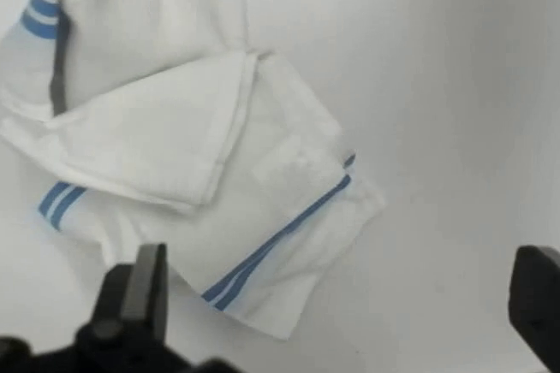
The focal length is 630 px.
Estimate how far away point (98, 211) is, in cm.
46.1
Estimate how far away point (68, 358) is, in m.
0.116
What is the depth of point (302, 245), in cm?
52.8
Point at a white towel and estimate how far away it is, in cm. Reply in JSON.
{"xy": [193, 131], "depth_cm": 40.7}
